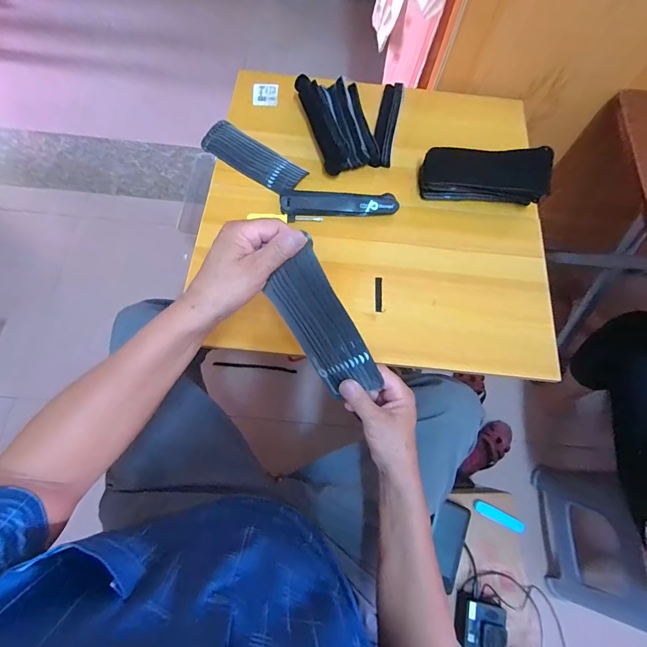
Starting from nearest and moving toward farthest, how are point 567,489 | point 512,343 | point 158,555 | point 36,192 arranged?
point 158,555, point 512,343, point 567,489, point 36,192

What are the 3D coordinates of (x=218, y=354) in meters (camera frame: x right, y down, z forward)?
(-0.304, 0.089, 0.985)

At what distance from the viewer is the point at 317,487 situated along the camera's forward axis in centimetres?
53.8

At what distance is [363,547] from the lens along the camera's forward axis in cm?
46.8

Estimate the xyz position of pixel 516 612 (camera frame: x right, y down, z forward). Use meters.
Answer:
(0.349, 0.523, 0.617)

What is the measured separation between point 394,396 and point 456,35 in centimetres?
68.1

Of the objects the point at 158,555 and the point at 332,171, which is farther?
the point at 332,171

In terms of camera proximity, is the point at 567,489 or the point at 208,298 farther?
the point at 567,489

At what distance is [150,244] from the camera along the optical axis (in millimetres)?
1253

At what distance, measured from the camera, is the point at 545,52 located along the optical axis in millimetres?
657

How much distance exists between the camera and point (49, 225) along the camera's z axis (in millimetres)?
1123

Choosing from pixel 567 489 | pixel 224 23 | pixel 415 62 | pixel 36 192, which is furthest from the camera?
pixel 224 23

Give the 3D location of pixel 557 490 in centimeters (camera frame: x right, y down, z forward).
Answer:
(60.1, 42.9, 87.5)

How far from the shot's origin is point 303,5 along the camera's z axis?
1584 millimetres

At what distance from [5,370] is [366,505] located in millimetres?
1190

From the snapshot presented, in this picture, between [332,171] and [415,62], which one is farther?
[415,62]

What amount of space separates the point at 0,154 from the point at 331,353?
1525 millimetres

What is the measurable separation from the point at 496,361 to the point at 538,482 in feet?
2.07

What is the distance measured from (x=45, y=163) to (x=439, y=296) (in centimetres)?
143.3

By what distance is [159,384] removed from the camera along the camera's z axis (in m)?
0.34

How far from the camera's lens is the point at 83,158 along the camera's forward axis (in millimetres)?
1222

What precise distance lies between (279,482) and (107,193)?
115.5 cm

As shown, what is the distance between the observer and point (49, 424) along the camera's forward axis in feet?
1.02
